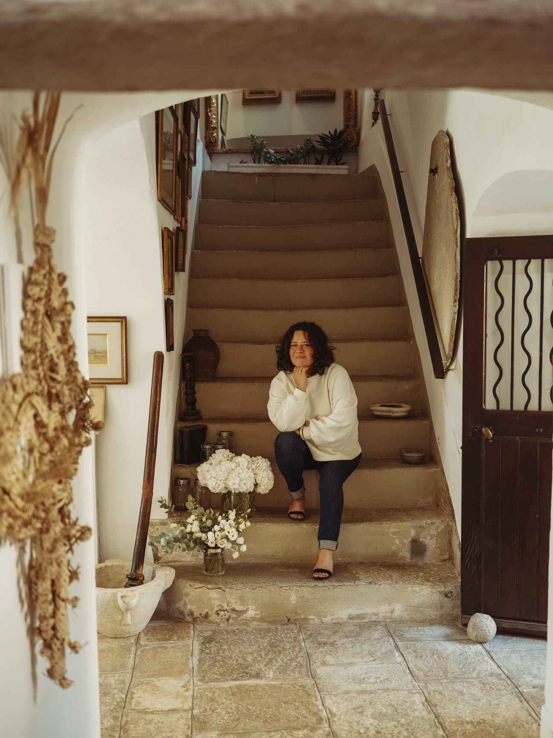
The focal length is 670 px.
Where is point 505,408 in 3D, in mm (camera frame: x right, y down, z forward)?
(1042, 179, 3062)

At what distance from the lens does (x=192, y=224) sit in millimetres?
4934

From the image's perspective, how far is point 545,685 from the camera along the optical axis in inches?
93.1

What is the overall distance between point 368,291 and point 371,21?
12.4 feet

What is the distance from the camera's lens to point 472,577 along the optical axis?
301cm

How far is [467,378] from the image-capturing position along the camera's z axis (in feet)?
9.79

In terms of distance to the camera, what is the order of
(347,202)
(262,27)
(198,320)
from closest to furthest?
(262,27) < (198,320) < (347,202)

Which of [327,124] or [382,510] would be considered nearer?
[382,510]

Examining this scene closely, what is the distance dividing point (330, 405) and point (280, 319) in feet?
3.78

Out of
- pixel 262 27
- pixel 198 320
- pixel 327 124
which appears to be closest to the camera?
pixel 262 27

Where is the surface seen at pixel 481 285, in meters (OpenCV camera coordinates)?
(0.89, -0.36, 2.92)

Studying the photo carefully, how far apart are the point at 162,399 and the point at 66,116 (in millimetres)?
2012

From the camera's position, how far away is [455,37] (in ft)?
3.06

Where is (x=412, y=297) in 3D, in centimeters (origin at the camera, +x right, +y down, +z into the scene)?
(85, -45, 422)

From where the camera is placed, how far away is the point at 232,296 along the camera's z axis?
15.2ft

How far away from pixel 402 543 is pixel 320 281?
1949 millimetres

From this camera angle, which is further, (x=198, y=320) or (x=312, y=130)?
(x=312, y=130)

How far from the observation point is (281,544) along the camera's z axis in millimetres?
3410

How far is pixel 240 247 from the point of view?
16.7ft

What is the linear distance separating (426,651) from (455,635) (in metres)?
0.22

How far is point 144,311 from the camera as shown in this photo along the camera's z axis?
336 cm

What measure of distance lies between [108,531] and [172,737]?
54.7 inches

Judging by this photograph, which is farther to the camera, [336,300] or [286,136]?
[286,136]
